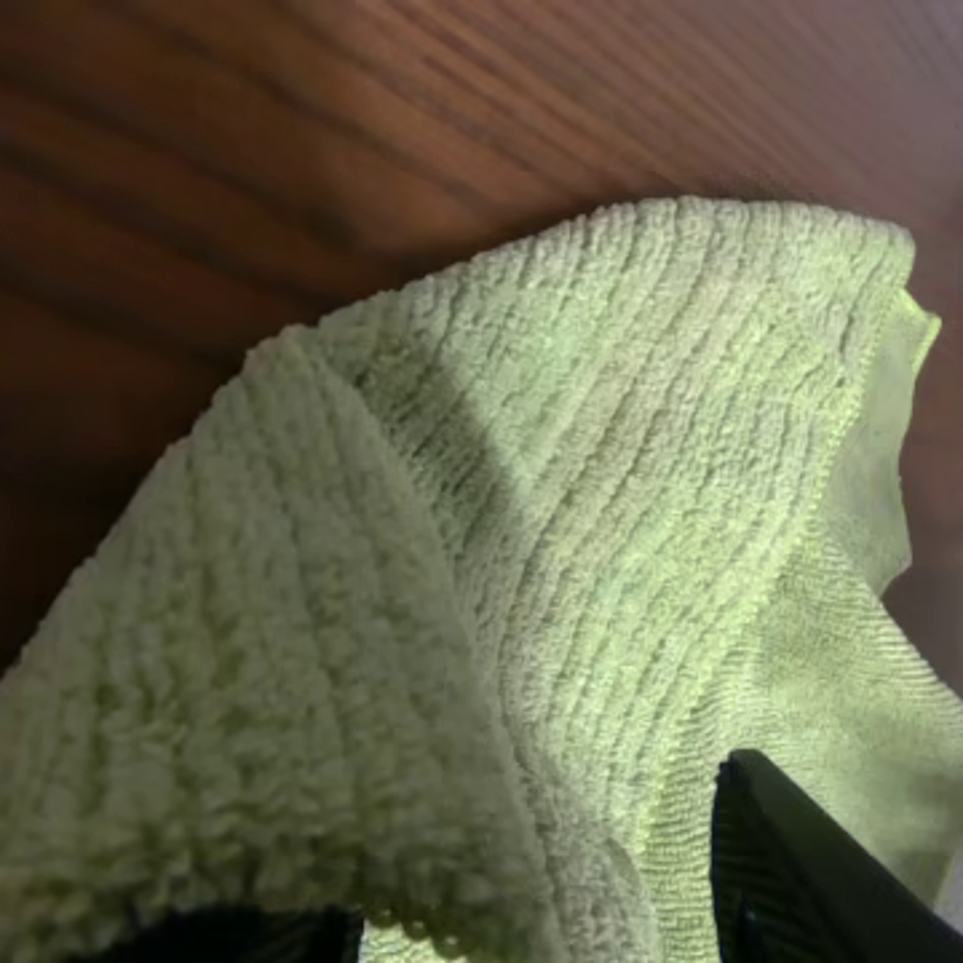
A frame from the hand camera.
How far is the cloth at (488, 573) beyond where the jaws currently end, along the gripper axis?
approx. 1.9 in
